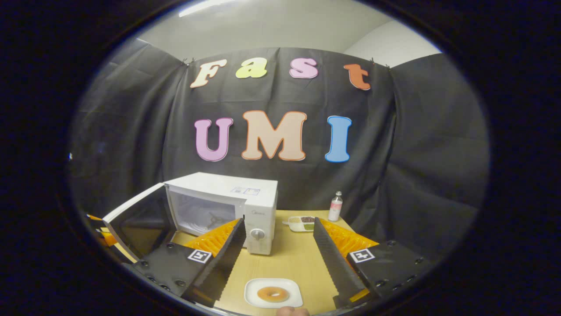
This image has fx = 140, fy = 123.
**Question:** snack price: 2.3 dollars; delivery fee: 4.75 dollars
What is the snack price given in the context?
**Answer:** 2.3 dollars

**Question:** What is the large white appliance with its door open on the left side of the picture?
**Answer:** It is a microwave oven.

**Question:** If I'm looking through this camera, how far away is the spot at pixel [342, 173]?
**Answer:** ~0.792 m

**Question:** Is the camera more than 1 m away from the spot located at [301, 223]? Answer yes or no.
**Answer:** no

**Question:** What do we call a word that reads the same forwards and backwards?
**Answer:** A palindrome

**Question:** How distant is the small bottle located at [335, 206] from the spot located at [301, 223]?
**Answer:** ~0.199 m

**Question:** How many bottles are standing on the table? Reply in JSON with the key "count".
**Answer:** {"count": 1}

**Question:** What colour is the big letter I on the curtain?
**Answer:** The letter I is blue.

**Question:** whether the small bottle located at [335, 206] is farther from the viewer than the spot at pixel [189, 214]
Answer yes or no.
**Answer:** yes

